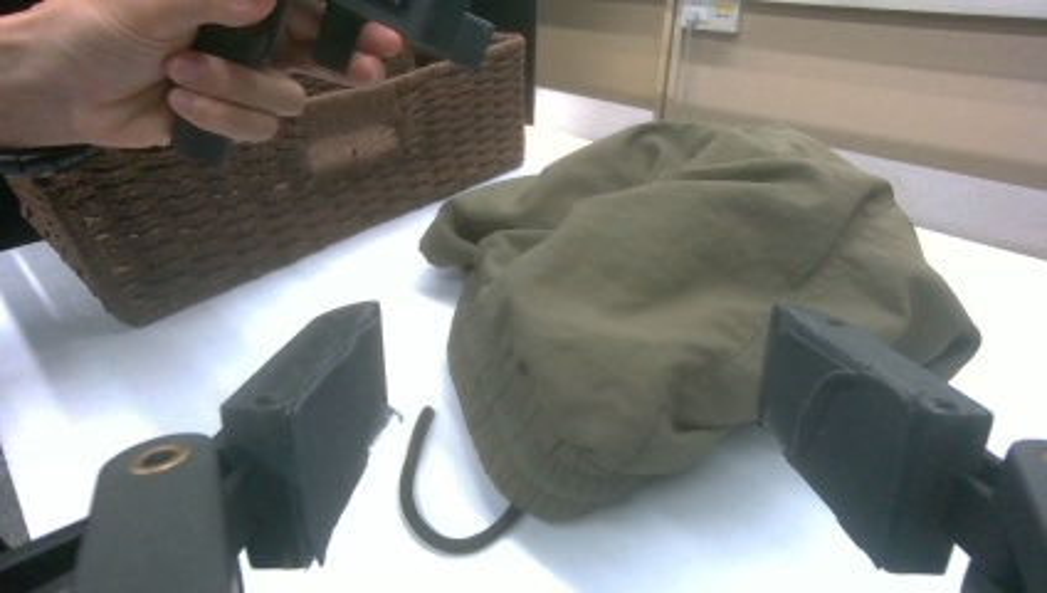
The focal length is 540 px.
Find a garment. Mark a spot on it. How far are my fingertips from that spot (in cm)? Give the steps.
Where the fingertips would meet: at (565, 327), depth ≈ 11.2 cm
Garment: at (667, 270), depth ≈ 20.0 cm
Ahead = object depth - fingertip depth = 20.0 - 11.2 = 8.8 cm
Right of the fingertips ≈ 4.5 cm
Down from the fingertips ≈ -1.6 cm
Straight-line distance = √(ahead² + right² + down²) = √(8.8² + 4.5² + (-1.6)²) = 10.0 cm
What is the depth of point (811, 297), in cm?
20.7
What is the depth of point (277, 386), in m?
0.069
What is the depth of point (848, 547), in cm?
21.7
